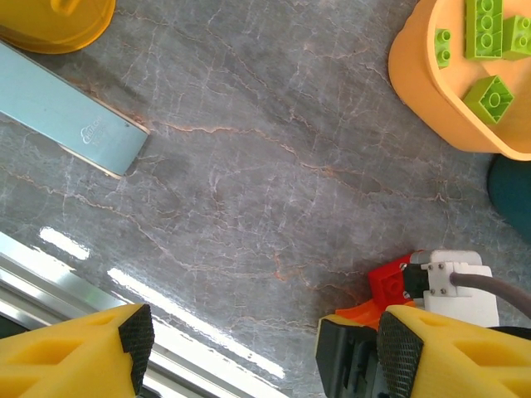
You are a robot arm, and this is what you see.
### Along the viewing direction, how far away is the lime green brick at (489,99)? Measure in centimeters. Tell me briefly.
29.6 cm.

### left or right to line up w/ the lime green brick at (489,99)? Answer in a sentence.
Pretty sure it's right.

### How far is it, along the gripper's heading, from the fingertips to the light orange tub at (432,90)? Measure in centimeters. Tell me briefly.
Roughly 18.9 cm.

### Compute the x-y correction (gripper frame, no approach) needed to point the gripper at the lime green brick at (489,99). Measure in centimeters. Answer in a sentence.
Shift 20.4 cm right and 2.6 cm up.

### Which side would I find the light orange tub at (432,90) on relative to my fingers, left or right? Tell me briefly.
My answer: right.

